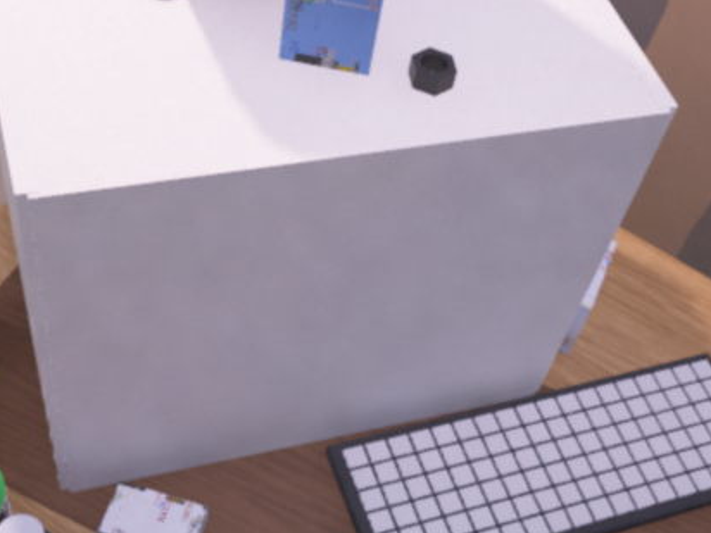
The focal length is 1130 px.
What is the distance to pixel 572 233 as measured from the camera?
772 mm

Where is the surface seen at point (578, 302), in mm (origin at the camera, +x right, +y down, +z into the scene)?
(170, 28, 857)

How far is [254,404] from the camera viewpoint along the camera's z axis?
820mm

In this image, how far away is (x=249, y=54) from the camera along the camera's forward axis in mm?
679

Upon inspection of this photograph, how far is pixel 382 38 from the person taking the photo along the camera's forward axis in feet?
2.31

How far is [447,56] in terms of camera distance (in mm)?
682

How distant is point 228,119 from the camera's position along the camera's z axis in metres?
0.64

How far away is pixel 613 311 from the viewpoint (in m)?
1.02

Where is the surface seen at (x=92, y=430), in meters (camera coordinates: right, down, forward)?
(-0.183, 0.114, 0.780)

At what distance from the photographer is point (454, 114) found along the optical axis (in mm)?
671

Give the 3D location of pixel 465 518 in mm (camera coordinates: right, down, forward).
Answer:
(83, 192, 850)

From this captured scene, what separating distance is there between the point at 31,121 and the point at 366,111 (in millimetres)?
189

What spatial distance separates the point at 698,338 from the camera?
3.331ft
